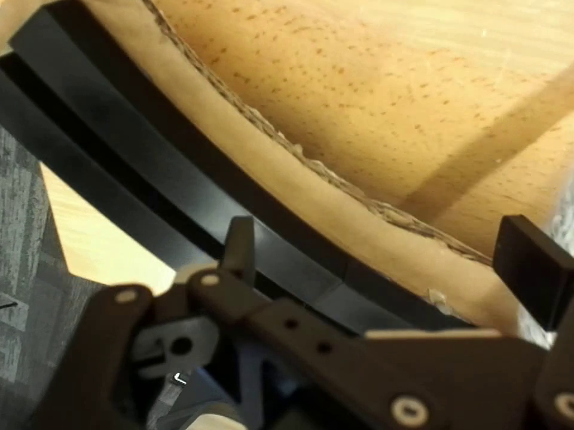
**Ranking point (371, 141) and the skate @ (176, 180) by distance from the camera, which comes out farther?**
point (371, 141)

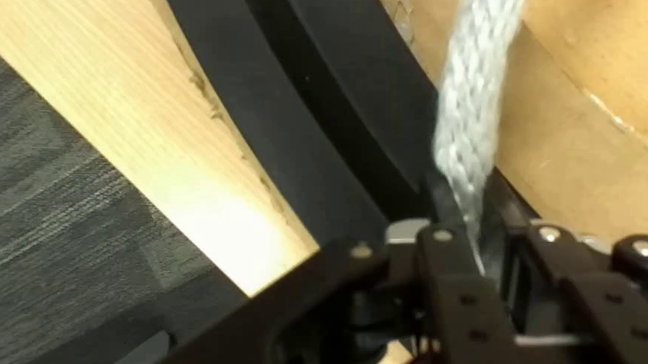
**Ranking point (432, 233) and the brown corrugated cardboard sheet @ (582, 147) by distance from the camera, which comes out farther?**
the brown corrugated cardboard sheet @ (582, 147)

